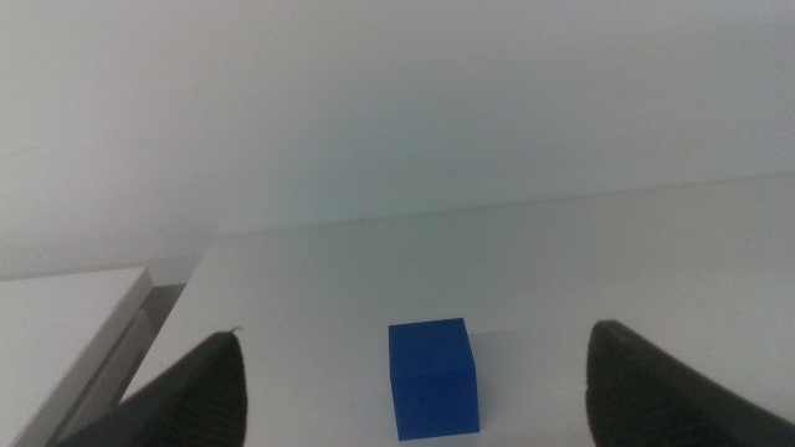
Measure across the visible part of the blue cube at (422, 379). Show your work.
Real size: about 4.8 cm
Edge pixels: (392, 383), (476, 374)
Size in the image = sqrt((476 - 392)^2 + (383 - 374)^2) = 84 px
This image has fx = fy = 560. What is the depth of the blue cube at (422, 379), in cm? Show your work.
Distance from the camera = focal length * real size / size in the image = 560 * 4.8 / 84 = 32.0 cm
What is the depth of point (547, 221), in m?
0.598
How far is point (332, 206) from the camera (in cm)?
64.5
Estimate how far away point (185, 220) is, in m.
0.647
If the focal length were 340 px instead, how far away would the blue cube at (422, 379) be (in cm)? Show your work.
Distance from the camera = focal length * real size / size in the image = 340 * 4.8 / 84 = 19.4 cm
